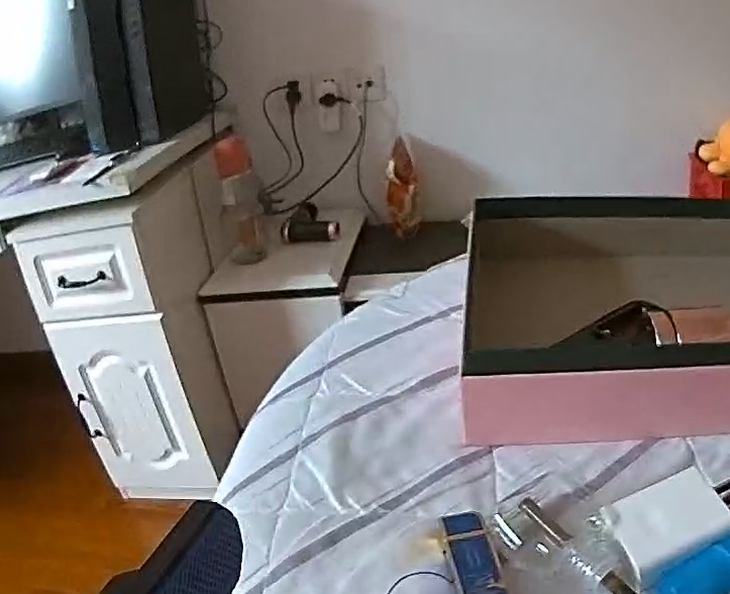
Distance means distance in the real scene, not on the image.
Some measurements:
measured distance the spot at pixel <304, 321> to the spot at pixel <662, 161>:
0.9 meters
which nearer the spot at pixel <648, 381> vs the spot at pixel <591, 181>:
the spot at pixel <648, 381>
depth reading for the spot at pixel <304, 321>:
1.2 meters
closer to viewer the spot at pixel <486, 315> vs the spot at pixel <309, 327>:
the spot at pixel <486, 315>
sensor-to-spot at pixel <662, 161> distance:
1.4 meters
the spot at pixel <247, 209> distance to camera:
1.3 meters
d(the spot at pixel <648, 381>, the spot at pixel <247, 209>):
1.1 meters
